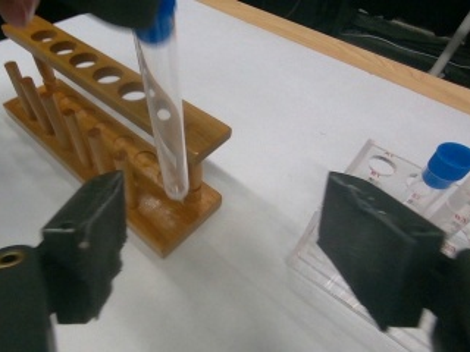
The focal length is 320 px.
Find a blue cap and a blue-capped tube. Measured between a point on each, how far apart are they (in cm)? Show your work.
Blue cap: pixel (453, 162), depth ≈ 14.4 cm
Blue-capped tube: pixel (154, 38), depth ≈ 10.1 cm
Difference across the image ≈ 13.6 cm
Depth difference = 14.4 - 10.1 = 4.3 cm
Total distance = √(difference across the image² + depth difference²) = √(13.6² + 4.3²) = 14.3 cm
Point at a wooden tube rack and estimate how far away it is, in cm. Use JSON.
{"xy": [96, 145], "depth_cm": 22.1}
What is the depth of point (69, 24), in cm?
48.1
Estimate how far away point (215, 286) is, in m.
0.223
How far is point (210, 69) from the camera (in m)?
0.405
